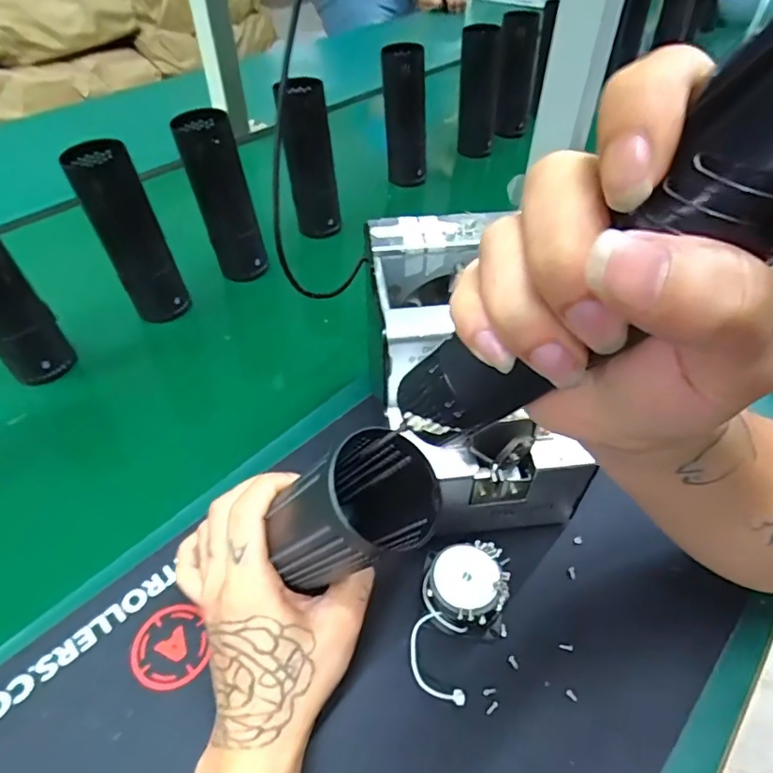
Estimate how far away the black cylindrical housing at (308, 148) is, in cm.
60.5
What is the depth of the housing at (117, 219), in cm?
50.1
